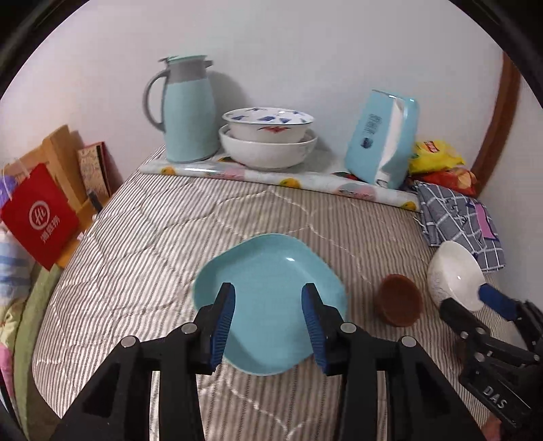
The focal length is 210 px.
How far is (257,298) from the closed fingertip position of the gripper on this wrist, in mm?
106

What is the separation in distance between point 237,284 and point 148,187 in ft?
0.959

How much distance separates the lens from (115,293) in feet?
0.737

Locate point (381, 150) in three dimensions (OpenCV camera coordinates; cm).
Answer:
(21.5, -16.2, 33.2)

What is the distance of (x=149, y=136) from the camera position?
508mm

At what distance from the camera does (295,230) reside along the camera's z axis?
0.314 meters

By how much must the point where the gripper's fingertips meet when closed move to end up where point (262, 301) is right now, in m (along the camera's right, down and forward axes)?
(-0.006, 0.039, 0.098)

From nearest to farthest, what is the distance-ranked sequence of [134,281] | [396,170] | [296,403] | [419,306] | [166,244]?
[296,403]
[419,306]
[134,281]
[166,244]
[396,170]

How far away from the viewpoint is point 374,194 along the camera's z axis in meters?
0.351

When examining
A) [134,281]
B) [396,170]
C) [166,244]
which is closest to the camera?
[134,281]

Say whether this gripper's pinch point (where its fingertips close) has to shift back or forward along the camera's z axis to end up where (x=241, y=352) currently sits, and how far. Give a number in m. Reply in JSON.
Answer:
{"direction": "forward", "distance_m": 0.053}

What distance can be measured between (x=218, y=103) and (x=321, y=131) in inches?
10.60

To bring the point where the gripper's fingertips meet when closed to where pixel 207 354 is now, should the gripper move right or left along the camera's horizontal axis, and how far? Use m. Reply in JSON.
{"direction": "left", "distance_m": 0.023}

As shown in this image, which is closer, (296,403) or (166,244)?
(296,403)

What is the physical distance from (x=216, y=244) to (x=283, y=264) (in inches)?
4.03

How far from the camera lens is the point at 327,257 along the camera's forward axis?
0.934 feet

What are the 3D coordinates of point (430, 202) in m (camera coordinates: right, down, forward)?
(0.305, -0.064, 0.303)

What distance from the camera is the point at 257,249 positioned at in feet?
0.830

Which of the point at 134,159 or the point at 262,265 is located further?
the point at 134,159

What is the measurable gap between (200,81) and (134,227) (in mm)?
307

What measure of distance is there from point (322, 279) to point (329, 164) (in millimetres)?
326

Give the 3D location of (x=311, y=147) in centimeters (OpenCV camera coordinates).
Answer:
(7.9, -16.4, 35.9)

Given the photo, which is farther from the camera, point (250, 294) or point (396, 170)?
point (396, 170)

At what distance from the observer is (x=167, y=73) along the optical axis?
0.925 ft

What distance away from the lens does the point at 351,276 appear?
26.5 cm

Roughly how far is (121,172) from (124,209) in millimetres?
432

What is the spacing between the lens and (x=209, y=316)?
0.283 ft
